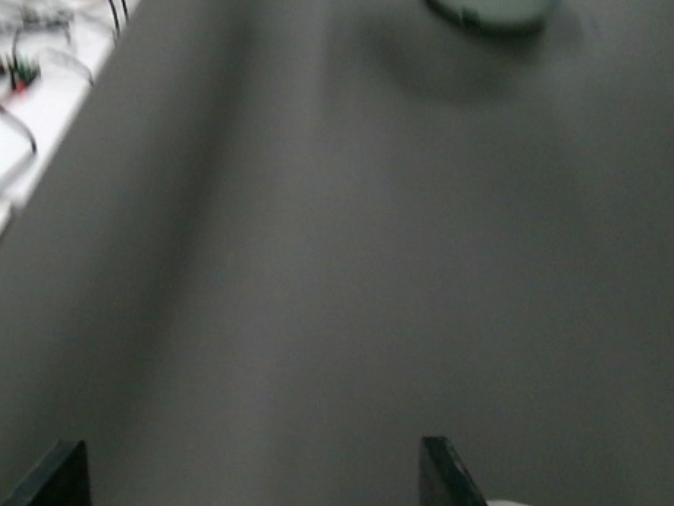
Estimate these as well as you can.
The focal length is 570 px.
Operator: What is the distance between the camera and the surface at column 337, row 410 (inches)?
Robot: 20.9
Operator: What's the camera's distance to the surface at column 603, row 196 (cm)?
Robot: 76.7
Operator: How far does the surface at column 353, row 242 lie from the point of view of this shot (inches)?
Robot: 25.9
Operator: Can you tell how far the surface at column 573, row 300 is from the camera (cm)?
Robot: 65.3
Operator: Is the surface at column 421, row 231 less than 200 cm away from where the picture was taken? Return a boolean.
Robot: true
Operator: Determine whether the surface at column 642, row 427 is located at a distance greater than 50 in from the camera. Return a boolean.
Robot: false
